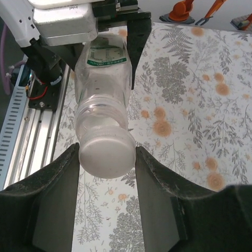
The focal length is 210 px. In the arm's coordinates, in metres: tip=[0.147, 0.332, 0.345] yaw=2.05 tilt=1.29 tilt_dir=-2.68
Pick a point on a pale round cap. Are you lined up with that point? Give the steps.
Pale round cap: pixel (105, 152)
Spot straight below the gripper: (108, 150)
Error right in the picture ≈ -0.003 m
Error up in the picture ≈ -0.005 m
Picture right, in the arm's axes = (cos(yaw), sin(yaw)) = (cos(2.05), sin(2.05)) = (-0.461, 0.887)
Picture up, in the arm's axes = (-sin(yaw), cos(yaw)) = (-0.887, -0.461)
Move = error right · picture right + error up · picture up = -0.003 · (-0.461, 0.887) + (-0.005) · (-0.887, -0.461) = (0.006, 0.000) m
Target = tip + move = (0.147, 0.332) + (0.006, 0.000) = (0.153, 0.332) m
Distance to move = √(0.006² + 0.000²) = 0.006 m
Lined up (within 0.02 m)? 0.006 < 0.02, so yes
